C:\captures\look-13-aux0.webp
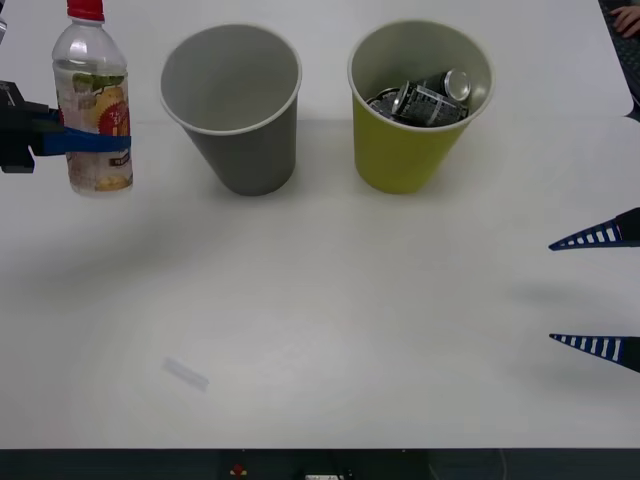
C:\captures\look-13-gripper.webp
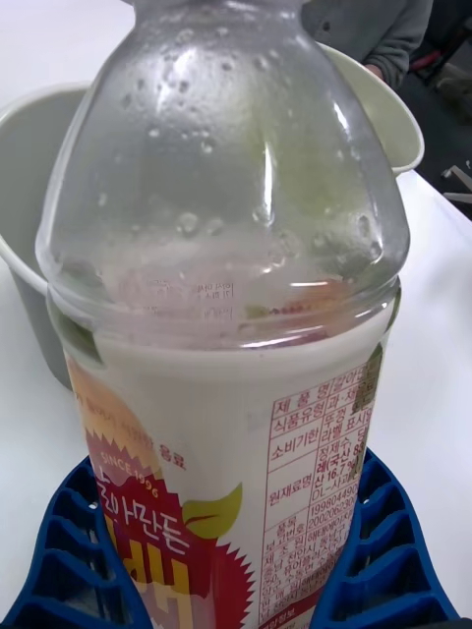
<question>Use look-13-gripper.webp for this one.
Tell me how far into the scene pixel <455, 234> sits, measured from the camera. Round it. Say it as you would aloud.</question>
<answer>Seventy-nine centimetres.</answer>
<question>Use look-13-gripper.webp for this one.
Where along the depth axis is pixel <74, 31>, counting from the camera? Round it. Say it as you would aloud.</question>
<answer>Sixty-six centimetres.</answer>
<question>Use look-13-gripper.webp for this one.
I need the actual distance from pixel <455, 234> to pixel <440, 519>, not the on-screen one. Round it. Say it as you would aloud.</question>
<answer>Fifty-seven centimetres.</answer>
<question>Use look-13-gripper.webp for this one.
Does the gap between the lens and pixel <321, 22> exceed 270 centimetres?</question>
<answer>No.</answer>
